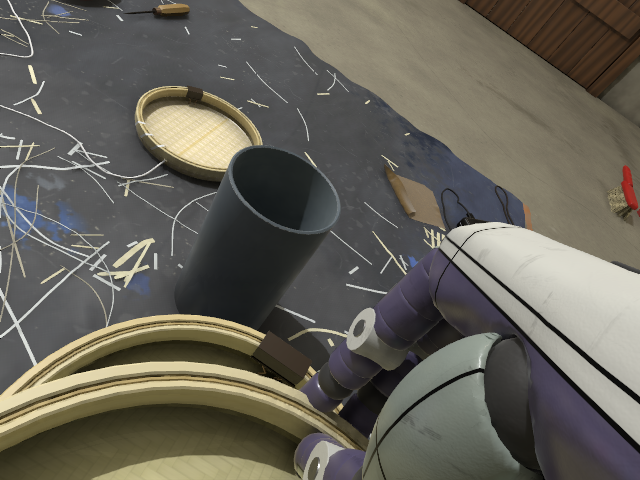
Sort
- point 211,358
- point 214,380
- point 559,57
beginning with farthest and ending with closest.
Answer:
1. point 559,57
2. point 211,358
3. point 214,380

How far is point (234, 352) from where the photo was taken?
27.5 centimetres

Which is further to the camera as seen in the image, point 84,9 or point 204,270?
point 84,9

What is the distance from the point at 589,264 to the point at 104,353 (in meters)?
0.223

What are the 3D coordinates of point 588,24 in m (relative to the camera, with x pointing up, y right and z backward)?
(1.136, 1.415, -2.381)

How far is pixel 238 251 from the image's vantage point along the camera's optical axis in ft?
1.291

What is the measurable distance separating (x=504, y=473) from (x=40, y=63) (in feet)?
2.499

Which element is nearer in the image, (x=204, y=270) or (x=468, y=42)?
(x=204, y=270)

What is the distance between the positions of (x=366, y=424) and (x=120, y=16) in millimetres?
883

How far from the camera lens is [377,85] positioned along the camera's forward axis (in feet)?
3.830

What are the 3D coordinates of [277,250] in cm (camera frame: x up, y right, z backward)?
(-0.9, -3.6, -38.5)

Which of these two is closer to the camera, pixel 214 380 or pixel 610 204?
pixel 214 380

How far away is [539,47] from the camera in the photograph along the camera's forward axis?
251.1 cm

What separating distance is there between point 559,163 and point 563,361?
1603 mm

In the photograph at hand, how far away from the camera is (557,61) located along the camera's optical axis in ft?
8.271

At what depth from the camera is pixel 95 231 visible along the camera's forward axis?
50.7 cm

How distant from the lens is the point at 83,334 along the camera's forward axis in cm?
42.9

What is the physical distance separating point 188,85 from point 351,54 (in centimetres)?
59.5

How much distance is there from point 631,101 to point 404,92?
2.039m

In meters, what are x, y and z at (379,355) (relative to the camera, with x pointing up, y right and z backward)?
(-0.037, 0.019, -0.146)

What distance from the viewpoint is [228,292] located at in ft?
1.409

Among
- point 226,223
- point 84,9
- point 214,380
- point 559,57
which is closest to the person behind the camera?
point 214,380

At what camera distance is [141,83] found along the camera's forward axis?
71.7cm
